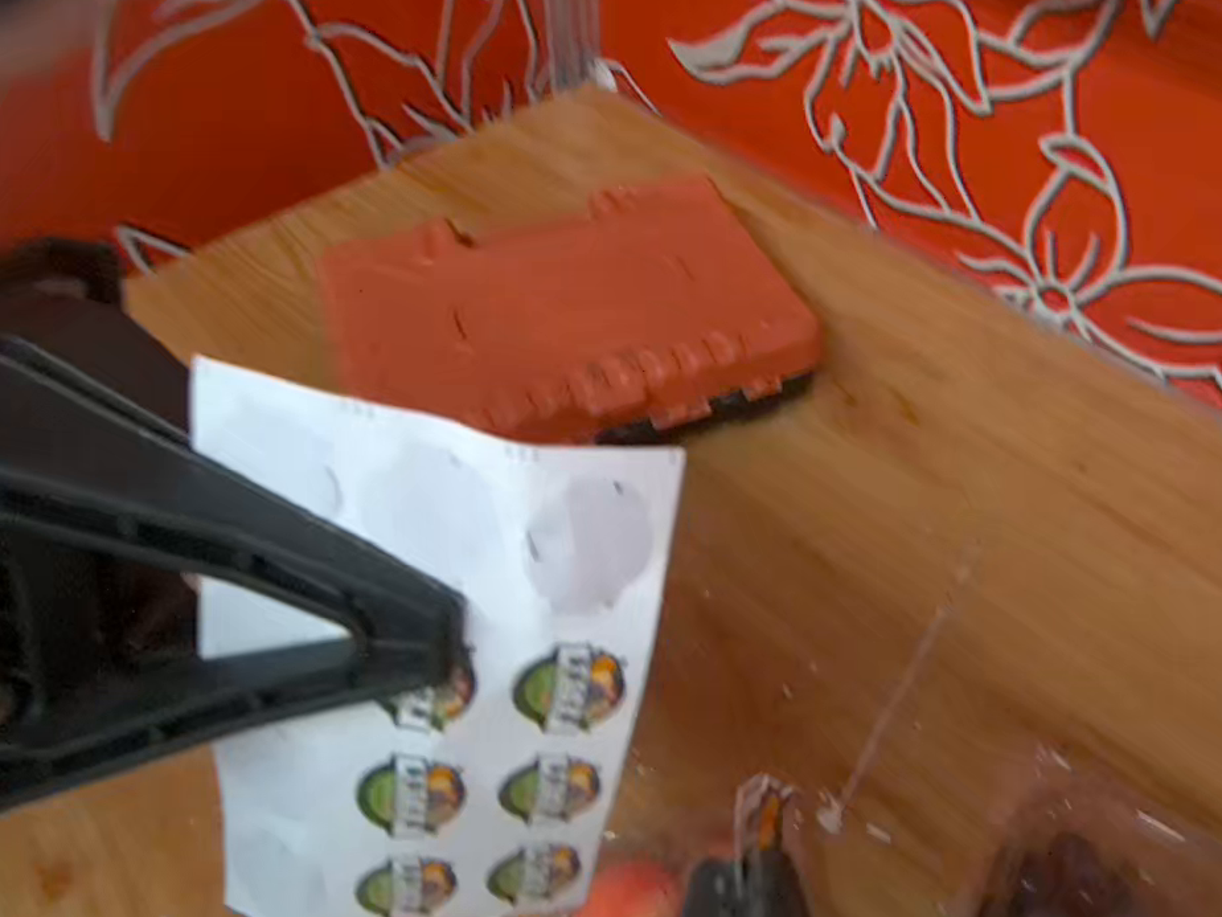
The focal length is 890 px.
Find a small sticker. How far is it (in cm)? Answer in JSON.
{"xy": [415, 789], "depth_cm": 16.2}
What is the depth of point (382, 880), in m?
0.171
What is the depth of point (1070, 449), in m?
0.558
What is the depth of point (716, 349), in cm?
51.1
